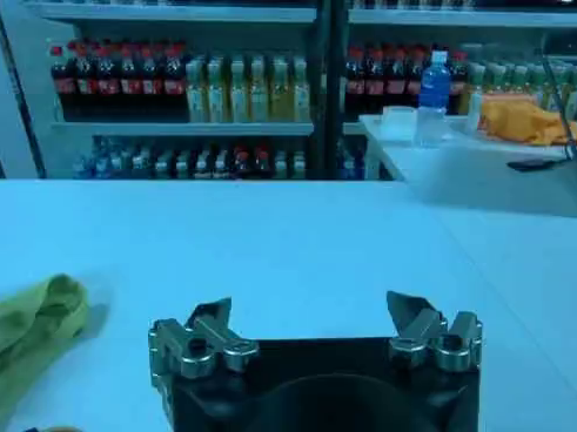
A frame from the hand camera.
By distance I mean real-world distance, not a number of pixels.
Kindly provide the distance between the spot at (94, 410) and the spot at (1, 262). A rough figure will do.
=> 286mm
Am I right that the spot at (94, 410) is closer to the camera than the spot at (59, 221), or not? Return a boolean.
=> true
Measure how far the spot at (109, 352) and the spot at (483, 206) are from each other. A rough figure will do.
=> 549mm
